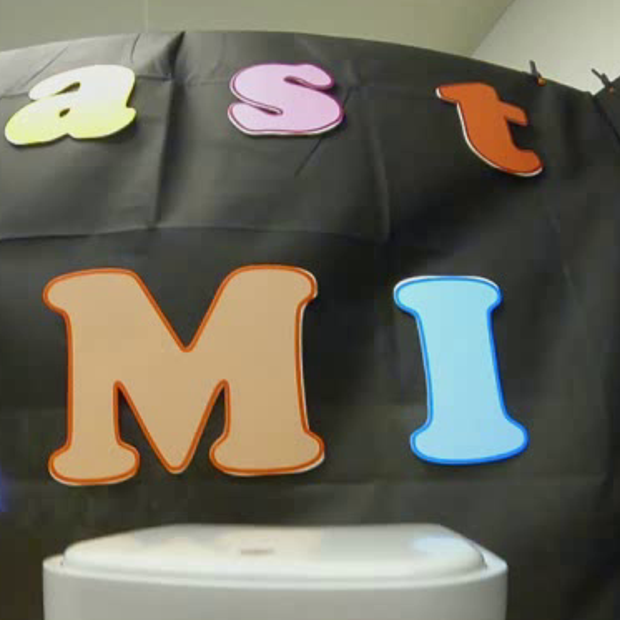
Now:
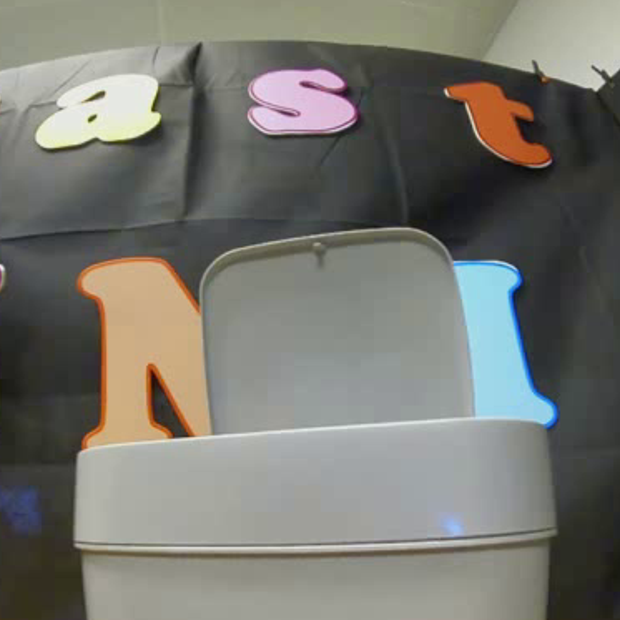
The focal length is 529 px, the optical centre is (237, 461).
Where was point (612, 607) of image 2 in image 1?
out of view
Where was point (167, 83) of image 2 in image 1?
[144, 76]
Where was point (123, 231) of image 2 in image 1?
[93, 237]
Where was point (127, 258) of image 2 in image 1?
[95, 268]
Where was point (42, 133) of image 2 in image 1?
[12, 128]
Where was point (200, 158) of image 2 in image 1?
[175, 159]
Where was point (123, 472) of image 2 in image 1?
[85, 600]
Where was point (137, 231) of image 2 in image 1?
[106, 238]
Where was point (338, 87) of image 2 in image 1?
[324, 84]
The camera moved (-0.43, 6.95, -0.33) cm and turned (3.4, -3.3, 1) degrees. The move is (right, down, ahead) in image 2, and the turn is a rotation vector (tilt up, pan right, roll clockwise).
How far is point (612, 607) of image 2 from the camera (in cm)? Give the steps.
In image 1: out of view, so can't triangulate
Depth ≈ 59.2 cm
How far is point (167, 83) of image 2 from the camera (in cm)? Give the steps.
In image 1: (144, 76)
Lens distortion: too large to triangulate
Depth ≈ 73.0 cm
